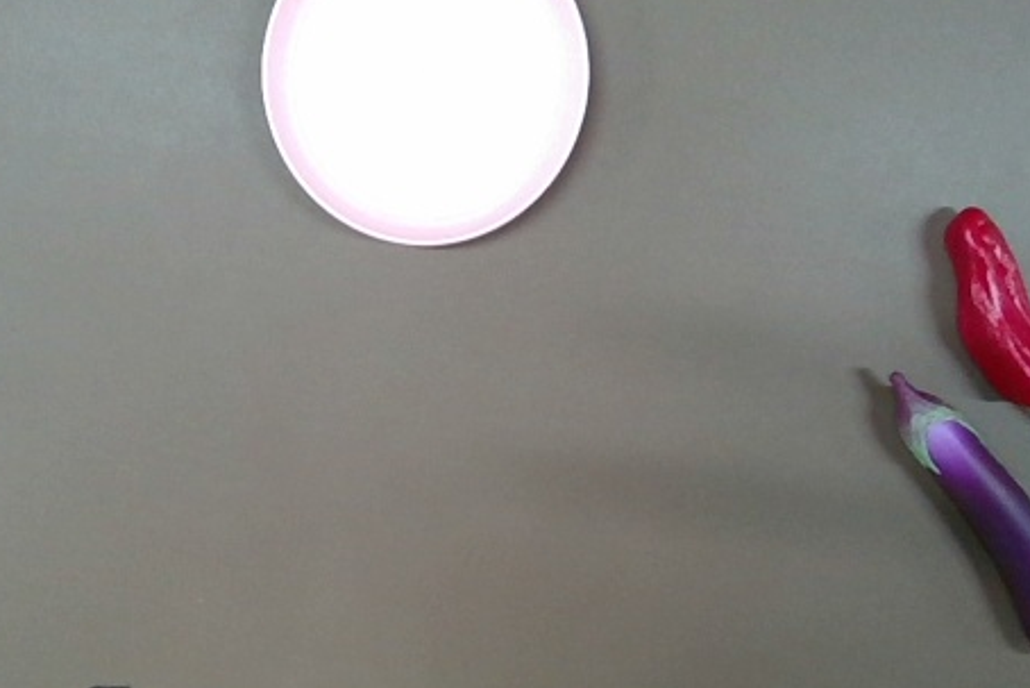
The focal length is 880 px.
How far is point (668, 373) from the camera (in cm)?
59.3
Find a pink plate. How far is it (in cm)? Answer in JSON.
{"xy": [425, 62], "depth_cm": 54.4}
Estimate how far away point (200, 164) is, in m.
0.570
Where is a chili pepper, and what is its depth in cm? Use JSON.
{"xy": [999, 325], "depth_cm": 54.3}
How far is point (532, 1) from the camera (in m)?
0.529
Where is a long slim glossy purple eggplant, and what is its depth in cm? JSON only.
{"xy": [1028, 557], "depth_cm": 57.5}
